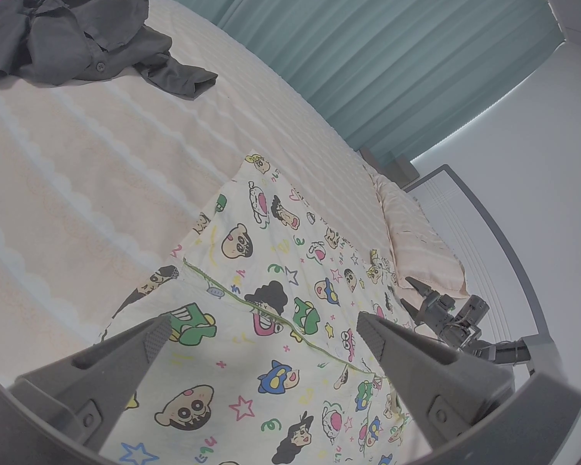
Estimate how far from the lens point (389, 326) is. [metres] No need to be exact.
0.08 metres
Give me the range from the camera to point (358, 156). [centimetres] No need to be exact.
119 centimetres
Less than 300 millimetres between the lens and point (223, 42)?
No
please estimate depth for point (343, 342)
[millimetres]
285 millimetres
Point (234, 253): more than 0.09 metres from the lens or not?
Yes
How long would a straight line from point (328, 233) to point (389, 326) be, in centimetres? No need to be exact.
33 centimetres
